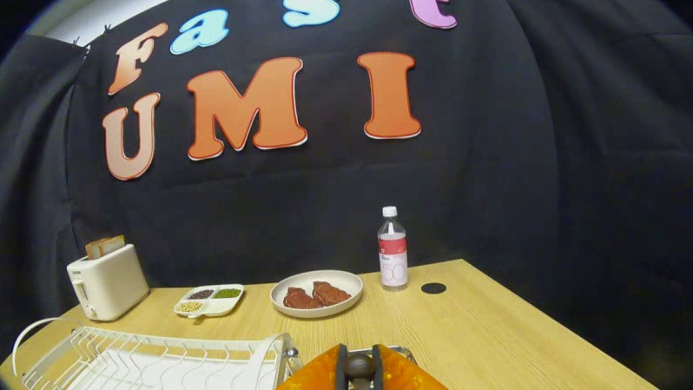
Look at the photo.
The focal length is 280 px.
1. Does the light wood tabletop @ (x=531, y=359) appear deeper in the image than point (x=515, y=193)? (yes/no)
no
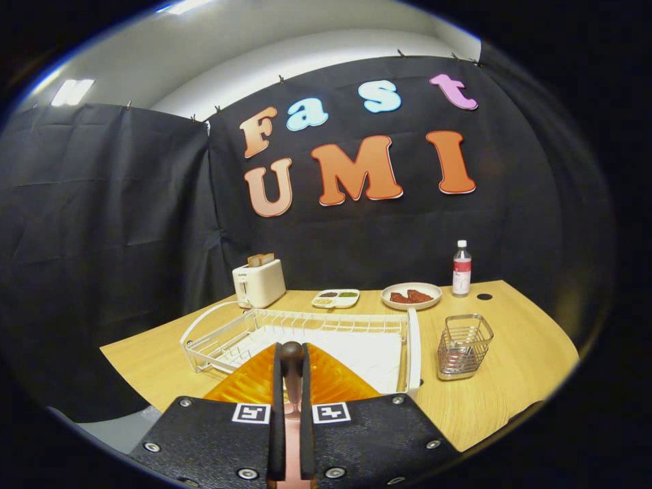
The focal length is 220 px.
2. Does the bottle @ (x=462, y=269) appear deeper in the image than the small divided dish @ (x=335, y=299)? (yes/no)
no
